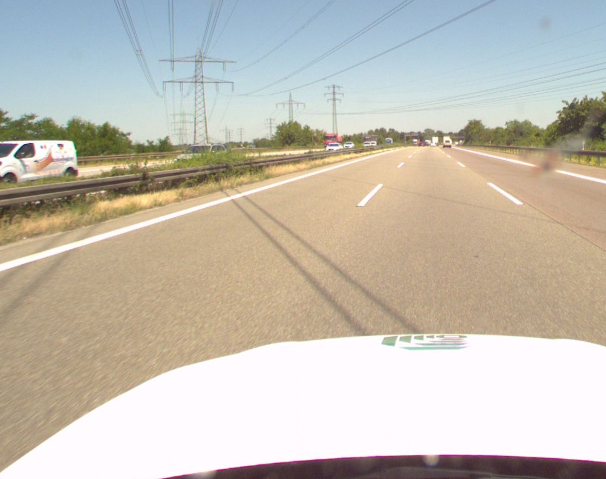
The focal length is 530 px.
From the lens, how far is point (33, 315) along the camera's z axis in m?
5.70

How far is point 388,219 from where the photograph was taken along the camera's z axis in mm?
10253

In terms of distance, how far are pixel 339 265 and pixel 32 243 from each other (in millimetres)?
5553

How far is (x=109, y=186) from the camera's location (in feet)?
47.0

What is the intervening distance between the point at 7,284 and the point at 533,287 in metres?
5.89

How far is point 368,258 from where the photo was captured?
7057mm

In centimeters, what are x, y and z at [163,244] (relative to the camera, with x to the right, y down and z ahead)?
(-203, 2, 888)

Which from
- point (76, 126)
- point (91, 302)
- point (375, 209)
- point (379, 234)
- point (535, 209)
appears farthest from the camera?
point (76, 126)

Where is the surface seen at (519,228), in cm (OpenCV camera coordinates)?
(374, -14, 866)

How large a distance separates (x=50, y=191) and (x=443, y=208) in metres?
8.34

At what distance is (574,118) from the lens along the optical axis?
42549mm

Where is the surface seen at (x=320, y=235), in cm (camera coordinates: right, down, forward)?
(33, -8, 892)

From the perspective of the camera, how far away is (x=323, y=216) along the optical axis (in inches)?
437

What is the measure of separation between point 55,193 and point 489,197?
395 inches

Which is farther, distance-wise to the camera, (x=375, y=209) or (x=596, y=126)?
(x=596, y=126)

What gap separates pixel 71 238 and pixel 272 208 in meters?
4.33

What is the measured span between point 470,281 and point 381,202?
770 cm

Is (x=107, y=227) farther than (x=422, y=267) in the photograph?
Yes

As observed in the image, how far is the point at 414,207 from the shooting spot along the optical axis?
11.8 m

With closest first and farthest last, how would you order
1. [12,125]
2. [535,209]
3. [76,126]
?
[535,209] → [12,125] → [76,126]

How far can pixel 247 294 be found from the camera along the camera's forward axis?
5.76 metres

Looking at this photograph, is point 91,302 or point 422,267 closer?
point 91,302

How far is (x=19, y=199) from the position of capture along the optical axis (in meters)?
11.5
